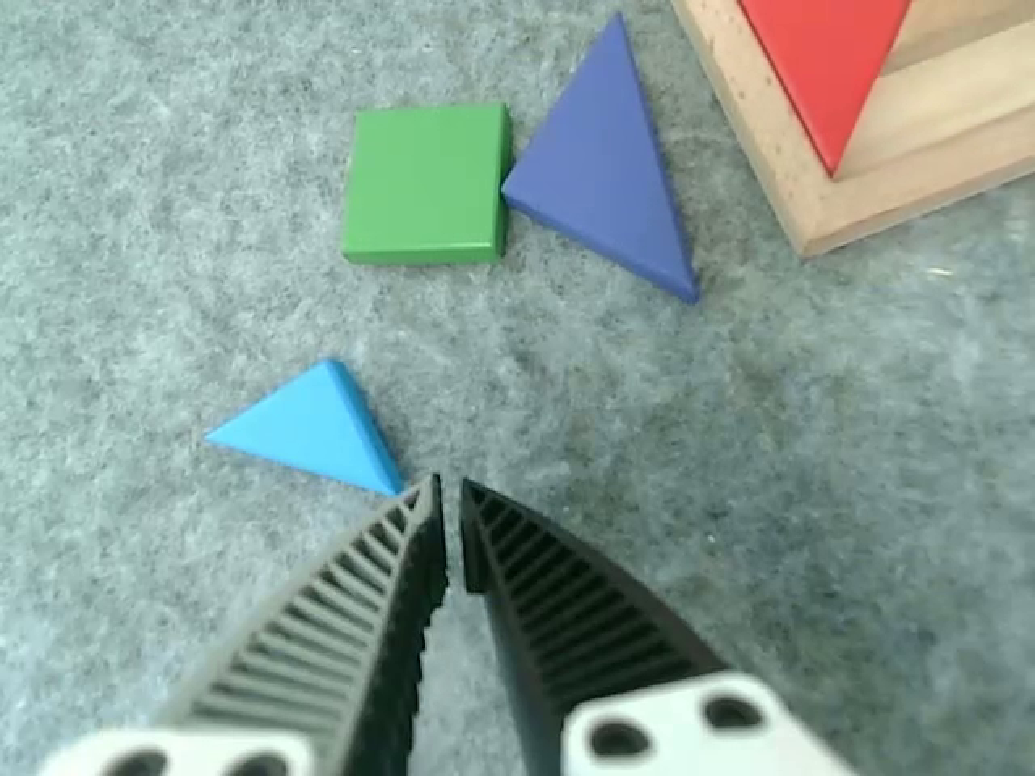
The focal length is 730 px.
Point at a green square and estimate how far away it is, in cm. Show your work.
Pixel: (424, 181)
Endpoints: (427, 107), (427, 264)
Size in pixels = 264 - 107 = 157 px
True size: about 3.6 cm
Distance from the camera = focal length * true size / size in pixels = 730 * 3.6 / 157 = 16.7 cm
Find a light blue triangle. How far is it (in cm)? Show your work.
Pixel: (309, 427)
Endpoints: (302, 468), (334, 360)
Size in pixels = sqrt((334 - 302)^2 + (468 - 360)^2) = 113 px
True size: about 2.3 cm
Distance from the camera = focal length * true size / size in pixels = 730 * 2.3 / 113 = 14.9 cm
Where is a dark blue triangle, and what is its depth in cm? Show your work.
Pixel: (607, 162)
Endpoints: (506, 201), (662, 156)
Size in pixels = sqrt((662 - 506)^2 + (201 - 156)^2) = 162 px
True size: about 3.3 cm
Distance from the camera = focal length * true size / size in pixels = 730 * 3.3 / 162 = 14.9 cm
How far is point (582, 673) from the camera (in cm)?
8.3
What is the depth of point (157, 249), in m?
0.175
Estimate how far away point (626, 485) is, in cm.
14.5
